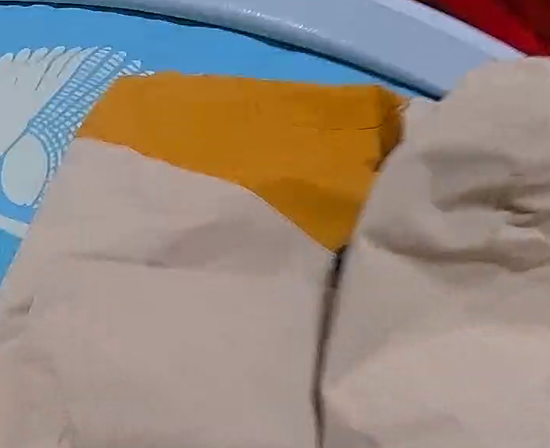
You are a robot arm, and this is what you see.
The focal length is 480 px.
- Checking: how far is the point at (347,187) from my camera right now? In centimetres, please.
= 23.6
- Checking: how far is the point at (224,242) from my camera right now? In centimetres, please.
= 20.9
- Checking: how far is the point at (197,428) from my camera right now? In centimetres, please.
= 16.5
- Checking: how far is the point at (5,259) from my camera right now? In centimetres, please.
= 21.7
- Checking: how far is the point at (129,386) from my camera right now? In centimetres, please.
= 16.6
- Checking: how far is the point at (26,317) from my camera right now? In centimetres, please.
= 17.3
